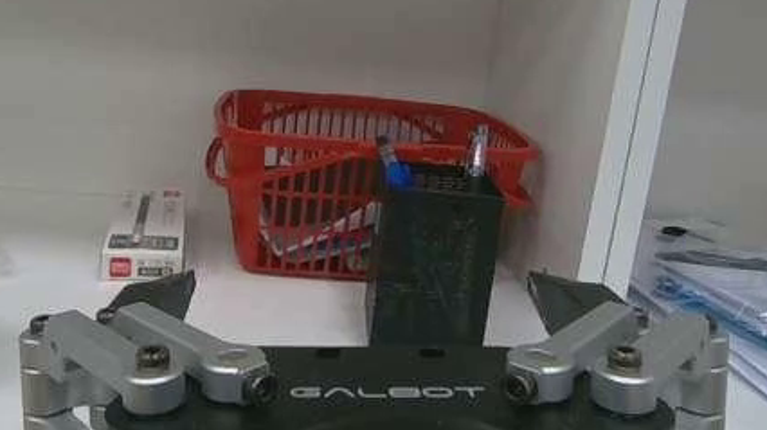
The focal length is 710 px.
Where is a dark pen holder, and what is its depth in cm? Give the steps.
Location: (438, 227)
Edge pixels: (373, 249), (494, 266)
Apparent span = sqrt((494 - 373)^2 + (266 - 249)^2) = 122 px
True span ≈ 7.4 cm
Depth = focal length * true span / apparent span = 710 * 7.4 / 122 = 43.1 cm
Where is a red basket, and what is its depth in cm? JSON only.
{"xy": [303, 168], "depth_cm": 49.3}
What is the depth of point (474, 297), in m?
0.432
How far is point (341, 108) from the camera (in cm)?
66.9
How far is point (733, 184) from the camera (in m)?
0.742
